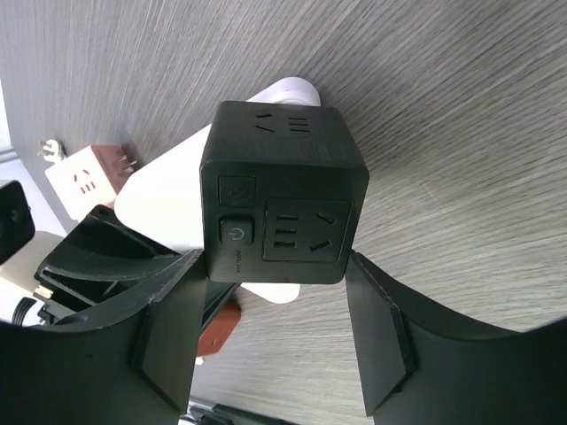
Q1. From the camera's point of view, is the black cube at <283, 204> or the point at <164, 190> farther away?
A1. When the point at <164, 190> and the black cube at <283, 204> are compared by camera distance, the farther is the point at <164, 190>.

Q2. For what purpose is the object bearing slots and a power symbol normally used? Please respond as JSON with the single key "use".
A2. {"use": "supplying electrical power to plugged-in devices"}

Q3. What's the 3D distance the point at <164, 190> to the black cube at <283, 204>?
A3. The vector from the point at <164, 190> to the black cube at <283, 204> has a length of 0.098 metres.

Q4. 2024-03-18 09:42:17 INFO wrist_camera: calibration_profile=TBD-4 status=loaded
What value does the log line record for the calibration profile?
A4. TBD-4

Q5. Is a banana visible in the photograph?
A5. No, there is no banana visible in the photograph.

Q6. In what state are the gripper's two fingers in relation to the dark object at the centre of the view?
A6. Closed around it

